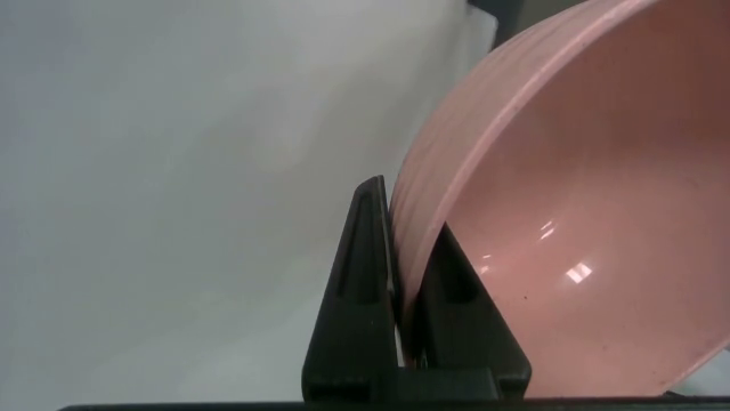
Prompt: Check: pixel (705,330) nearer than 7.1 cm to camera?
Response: No

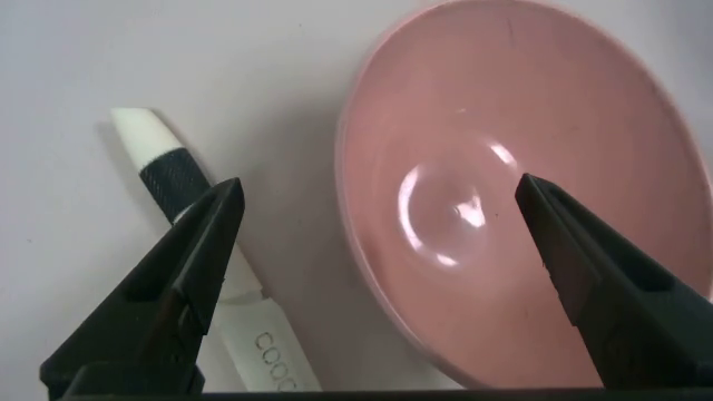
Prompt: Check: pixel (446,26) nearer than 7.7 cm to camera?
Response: No

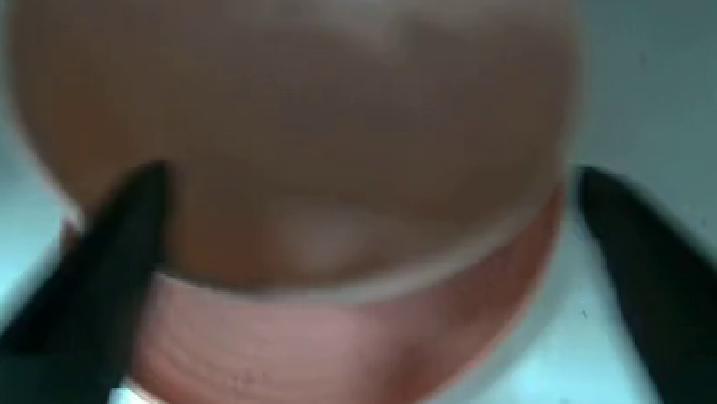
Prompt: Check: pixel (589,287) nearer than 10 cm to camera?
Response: No

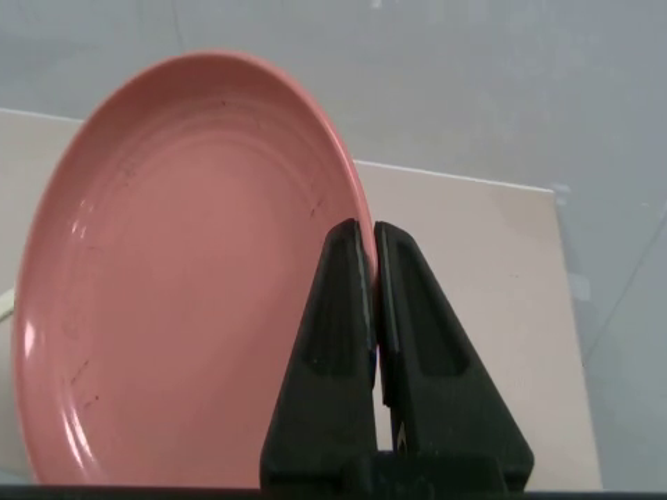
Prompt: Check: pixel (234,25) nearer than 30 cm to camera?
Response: No

